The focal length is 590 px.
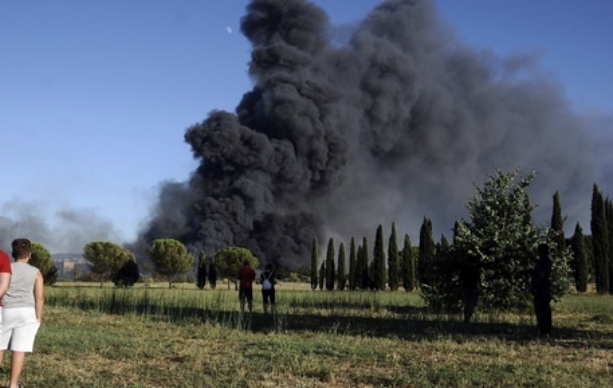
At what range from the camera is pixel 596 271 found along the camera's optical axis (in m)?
46.5

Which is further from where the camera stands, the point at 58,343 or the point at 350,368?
the point at 58,343

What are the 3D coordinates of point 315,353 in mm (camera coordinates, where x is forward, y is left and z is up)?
(10176, -161, -2740)

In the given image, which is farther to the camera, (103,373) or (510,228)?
(510,228)

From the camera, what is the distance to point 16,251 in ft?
23.5

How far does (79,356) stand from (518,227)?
39.5 ft

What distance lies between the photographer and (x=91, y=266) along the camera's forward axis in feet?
227

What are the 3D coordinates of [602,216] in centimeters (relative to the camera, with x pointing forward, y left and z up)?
(4853, -2435, -188)

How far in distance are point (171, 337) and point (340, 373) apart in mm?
5827

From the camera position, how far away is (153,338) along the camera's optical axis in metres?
12.7

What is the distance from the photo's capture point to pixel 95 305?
22.4 metres

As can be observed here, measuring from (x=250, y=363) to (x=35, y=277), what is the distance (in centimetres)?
355

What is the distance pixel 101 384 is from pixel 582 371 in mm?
6560

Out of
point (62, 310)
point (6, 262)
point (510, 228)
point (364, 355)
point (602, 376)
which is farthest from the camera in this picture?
point (62, 310)

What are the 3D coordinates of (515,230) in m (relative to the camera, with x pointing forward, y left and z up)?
(16.69, -5.91, -1.02)

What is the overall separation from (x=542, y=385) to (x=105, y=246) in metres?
65.5

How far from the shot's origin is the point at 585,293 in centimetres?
4656

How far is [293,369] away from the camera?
858 centimetres

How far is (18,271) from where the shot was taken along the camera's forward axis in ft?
23.2

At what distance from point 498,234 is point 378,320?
4.17 m

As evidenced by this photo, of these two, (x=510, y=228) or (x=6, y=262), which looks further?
(x=510, y=228)

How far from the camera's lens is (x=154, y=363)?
31.1 ft

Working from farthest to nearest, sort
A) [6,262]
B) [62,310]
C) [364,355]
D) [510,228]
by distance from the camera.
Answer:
1. [62,310]
2. [510,228]
3. [364,355]
4. [6,262]
